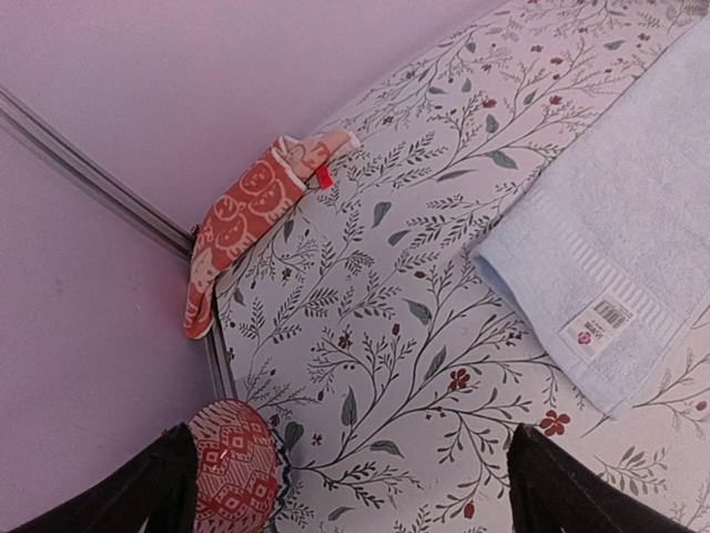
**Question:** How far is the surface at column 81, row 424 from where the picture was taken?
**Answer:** Around 24.1 cm.

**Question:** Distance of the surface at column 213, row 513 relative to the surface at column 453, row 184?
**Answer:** Around 33.2 cm.

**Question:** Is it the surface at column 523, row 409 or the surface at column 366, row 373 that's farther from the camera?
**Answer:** The surface at column 366, row 373.

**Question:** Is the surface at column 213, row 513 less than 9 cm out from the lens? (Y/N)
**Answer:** N.

